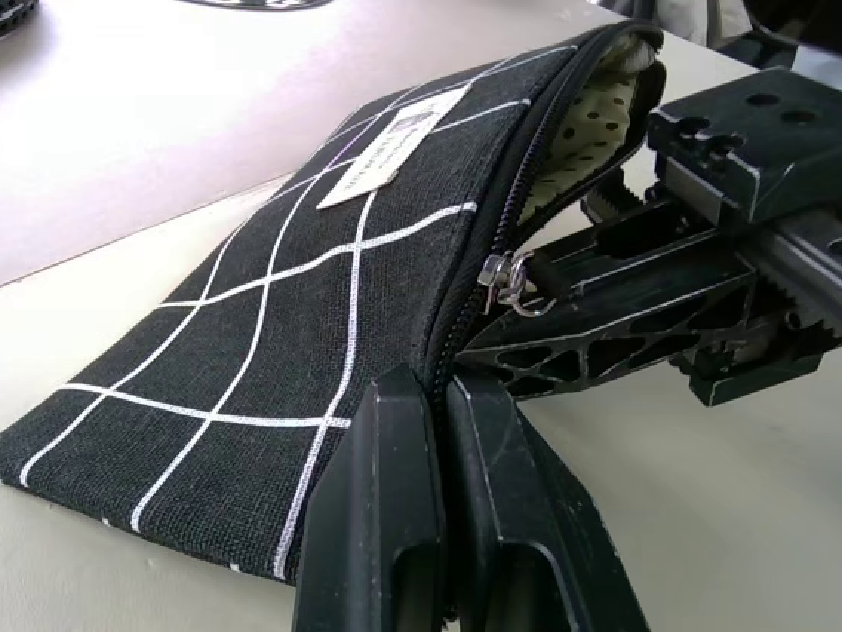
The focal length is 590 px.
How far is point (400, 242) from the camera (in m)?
0.124
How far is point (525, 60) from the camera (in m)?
0.160
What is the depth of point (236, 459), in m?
0.128
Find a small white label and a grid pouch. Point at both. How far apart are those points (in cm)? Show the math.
Small white label: pixel (375, 166), depth ≈ 15.6 cm
Grid pouch: pixel (194, 438), depth ≈ 14.0 cm
Offset across the image ≈ 8.3 cm
Depth offset = 15.6 − 14.0 = 1.6 cm
Total distance = √(offset across the image² + depth offset²) = √(8.3² + 1.6²) = 8.5 cm
